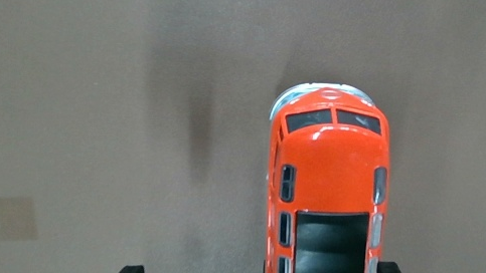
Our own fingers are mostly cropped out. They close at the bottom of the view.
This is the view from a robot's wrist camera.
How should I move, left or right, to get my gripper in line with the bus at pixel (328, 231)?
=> Right
